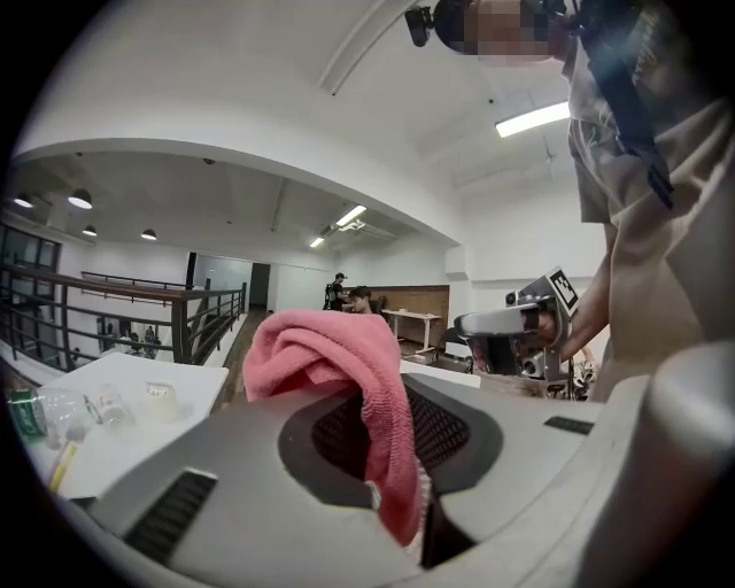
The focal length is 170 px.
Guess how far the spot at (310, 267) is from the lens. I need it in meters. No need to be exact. 5.4 metres
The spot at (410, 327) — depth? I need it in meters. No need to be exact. 3.9 metres
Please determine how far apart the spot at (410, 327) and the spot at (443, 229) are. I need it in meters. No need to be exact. 2.4 metres
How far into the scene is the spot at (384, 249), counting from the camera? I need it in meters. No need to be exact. 4.8 metres
